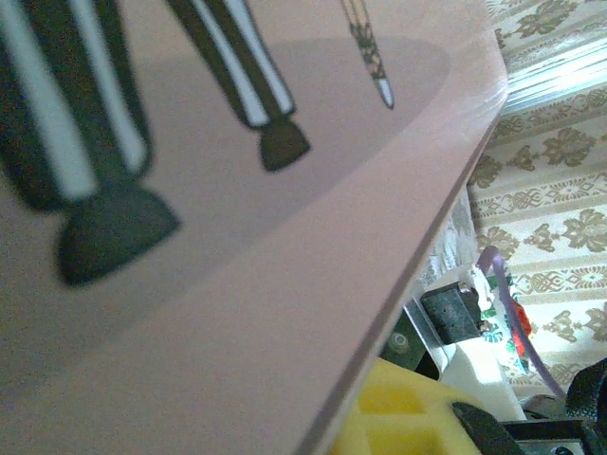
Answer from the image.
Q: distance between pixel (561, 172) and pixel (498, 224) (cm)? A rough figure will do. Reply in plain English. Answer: distance from pixel (561, 172) to pixel (498, 224) is roughly 13 cm
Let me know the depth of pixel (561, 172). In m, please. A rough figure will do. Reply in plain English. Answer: The estimated depth of pixel (561, 172) from the camera is 0.60 m.
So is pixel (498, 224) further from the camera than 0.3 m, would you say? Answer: Yep
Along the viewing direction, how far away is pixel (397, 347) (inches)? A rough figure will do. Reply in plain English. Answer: From the viewpoint of this photo, pixel (397, 347) is 6 in away.
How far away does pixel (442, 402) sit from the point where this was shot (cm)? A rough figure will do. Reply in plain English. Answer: The z-distance from the camera to pixel (442, 402) is 6 cm.
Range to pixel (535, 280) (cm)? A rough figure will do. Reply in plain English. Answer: Pixel (535, 280) has a depth from the camera of 60 cm.
